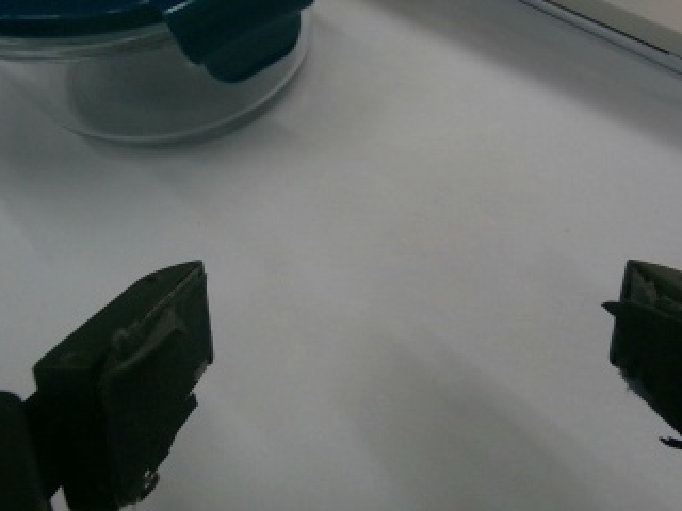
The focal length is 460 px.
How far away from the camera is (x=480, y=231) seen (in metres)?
0.17

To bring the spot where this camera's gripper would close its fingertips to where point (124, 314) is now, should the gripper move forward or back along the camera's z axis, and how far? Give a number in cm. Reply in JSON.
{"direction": "back", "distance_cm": 3.9}

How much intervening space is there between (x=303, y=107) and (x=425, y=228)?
0.08m

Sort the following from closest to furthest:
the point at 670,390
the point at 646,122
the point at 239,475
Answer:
the point at 670,390, the point at 239,475, the point at 646,122

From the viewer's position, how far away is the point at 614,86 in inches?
7.77

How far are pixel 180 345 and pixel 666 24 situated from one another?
0.776 feet

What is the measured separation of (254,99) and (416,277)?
111 mm

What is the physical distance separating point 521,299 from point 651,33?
14.7 cm

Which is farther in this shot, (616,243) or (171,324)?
(616,243)

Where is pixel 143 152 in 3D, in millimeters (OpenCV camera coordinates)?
(-81, -43, 197)

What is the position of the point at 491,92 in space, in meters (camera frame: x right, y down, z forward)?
(0.067, -0.072, 0.201)

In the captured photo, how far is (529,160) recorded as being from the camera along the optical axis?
0.590 ft

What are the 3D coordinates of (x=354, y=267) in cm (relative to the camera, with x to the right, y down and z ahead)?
(0.5, 0.4, 16.1)

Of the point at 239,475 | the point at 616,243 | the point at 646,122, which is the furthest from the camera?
the point at 646,122

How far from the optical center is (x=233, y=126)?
201 millimetres

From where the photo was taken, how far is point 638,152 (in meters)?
0.18

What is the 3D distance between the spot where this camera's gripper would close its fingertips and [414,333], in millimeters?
41

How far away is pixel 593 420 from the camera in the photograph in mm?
129

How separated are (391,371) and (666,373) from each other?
7.9 cm

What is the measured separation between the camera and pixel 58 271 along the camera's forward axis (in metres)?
0.17

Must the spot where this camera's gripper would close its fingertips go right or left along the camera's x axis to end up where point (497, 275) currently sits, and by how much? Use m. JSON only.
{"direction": "right", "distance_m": 0.038}

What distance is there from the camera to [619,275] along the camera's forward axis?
151 millimetres

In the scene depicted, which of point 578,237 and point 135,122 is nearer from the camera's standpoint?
point 578,237

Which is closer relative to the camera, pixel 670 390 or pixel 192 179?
pixel 670 390

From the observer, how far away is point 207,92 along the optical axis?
21.2cm

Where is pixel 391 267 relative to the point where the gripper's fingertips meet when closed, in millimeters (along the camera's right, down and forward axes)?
(2, -2, 48)
